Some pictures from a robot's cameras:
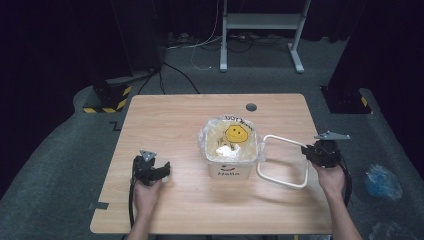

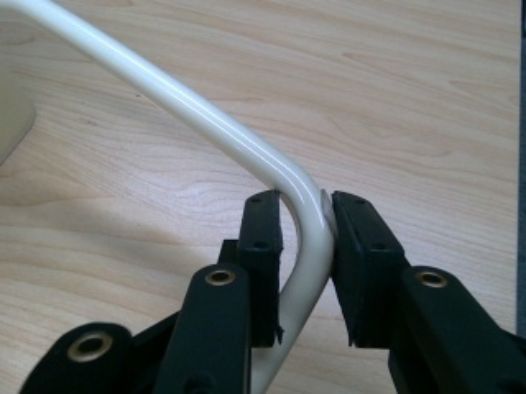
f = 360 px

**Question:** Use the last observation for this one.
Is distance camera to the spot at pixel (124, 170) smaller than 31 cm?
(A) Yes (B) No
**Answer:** A

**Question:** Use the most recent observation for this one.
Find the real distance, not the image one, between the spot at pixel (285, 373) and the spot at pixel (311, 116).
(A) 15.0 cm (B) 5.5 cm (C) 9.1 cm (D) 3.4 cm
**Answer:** A

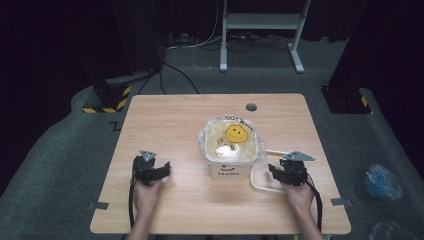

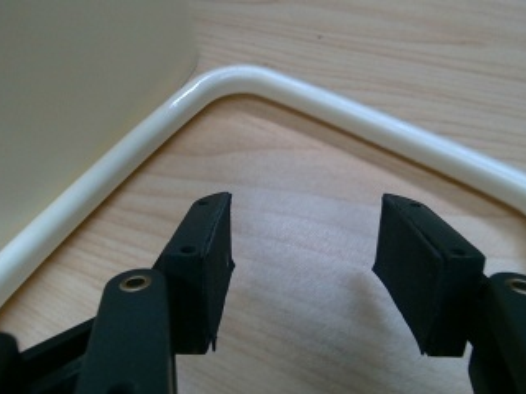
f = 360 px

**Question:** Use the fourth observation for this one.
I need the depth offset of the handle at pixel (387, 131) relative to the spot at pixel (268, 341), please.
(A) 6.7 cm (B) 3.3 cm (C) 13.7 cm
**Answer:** B

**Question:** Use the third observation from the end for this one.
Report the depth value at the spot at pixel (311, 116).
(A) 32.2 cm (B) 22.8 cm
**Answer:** B

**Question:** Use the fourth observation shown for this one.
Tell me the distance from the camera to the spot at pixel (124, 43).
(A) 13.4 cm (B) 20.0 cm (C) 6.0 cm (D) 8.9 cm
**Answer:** A

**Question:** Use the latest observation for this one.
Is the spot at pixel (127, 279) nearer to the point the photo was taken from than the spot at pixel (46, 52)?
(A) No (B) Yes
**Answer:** B

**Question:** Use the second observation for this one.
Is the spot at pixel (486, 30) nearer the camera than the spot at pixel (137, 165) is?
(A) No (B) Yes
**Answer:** A

